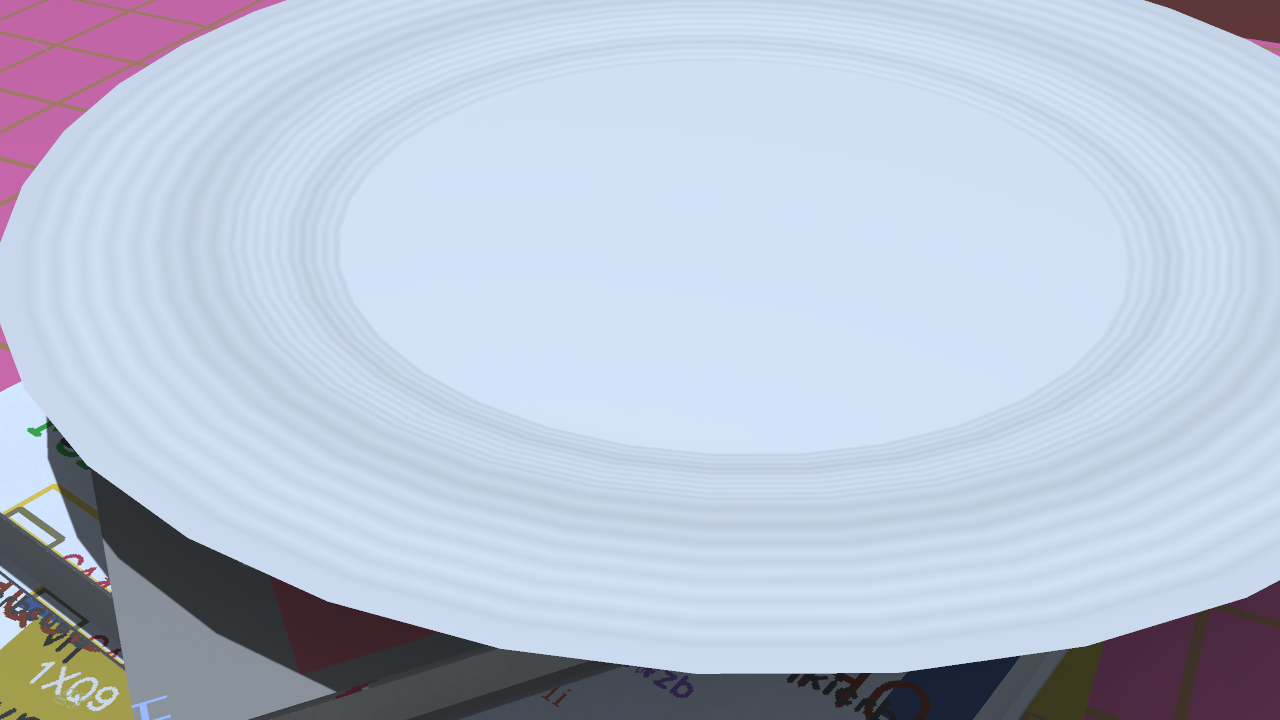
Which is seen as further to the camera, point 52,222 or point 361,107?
point 361,107

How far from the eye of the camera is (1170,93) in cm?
24.7

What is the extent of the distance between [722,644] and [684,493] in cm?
2.9

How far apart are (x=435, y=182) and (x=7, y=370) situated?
0.349 feet

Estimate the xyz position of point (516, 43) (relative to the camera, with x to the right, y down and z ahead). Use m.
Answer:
(-0.024, -0.062, 0.275)

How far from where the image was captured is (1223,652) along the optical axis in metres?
0.216

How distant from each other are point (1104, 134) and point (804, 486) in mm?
114

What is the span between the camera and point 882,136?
0.250 m

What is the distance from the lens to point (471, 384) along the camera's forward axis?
18.8cm

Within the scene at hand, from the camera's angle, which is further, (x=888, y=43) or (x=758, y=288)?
(x=888, y=43)

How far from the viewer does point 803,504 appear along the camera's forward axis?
0.519 feet

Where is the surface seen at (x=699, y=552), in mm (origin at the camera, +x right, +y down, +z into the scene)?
(6, 21, 149)

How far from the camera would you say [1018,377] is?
7.44 inches

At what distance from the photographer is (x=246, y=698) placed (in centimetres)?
14.8

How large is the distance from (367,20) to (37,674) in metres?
0.142

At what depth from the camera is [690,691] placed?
0.162 m

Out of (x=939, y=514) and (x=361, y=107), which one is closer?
(x=939, y=514)
